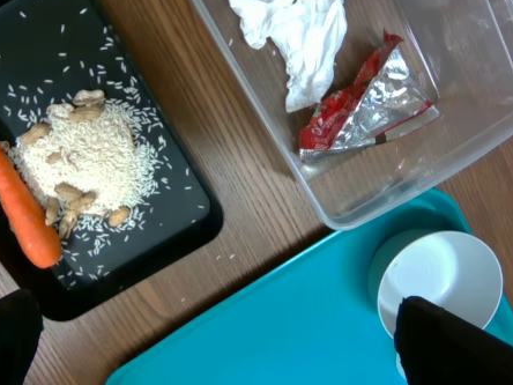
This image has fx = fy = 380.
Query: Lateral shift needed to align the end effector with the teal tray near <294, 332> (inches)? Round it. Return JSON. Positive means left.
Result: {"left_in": -3}
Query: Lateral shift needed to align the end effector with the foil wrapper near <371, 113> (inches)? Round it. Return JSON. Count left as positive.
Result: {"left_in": -5}
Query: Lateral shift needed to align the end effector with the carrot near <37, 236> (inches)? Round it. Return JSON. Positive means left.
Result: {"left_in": 6}
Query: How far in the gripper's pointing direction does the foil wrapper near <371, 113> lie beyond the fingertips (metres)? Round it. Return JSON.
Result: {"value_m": 0.23}
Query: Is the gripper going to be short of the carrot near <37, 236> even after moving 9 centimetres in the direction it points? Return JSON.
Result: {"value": true}
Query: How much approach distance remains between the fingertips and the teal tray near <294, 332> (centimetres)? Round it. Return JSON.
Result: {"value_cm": 21}
